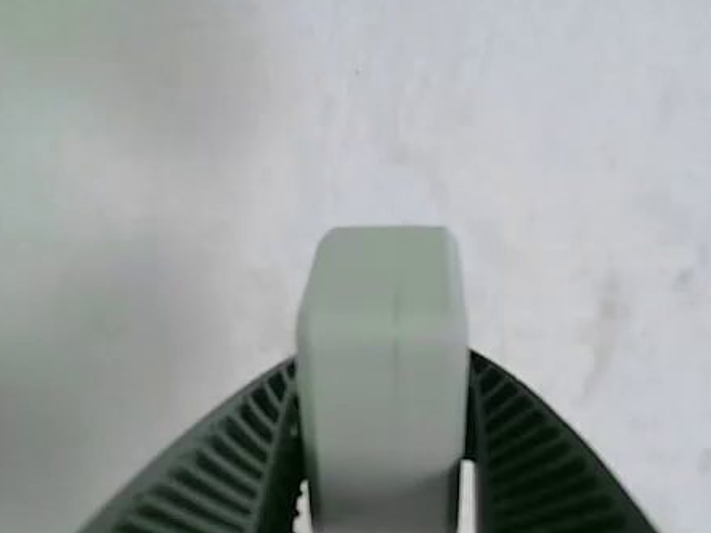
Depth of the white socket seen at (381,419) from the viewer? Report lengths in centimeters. Its depth is about 10.3 centimeters.
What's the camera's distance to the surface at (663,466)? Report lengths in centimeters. 22.2 centimeters or so.
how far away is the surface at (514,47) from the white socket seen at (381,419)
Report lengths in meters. Roughly 0.098 meters in a straight line.
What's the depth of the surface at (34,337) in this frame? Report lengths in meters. Roughly 0.206 meters from the viewpoint.
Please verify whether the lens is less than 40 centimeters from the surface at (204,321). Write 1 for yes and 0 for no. 1
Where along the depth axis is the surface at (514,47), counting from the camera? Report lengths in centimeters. I'd say 16.2 centimeters.
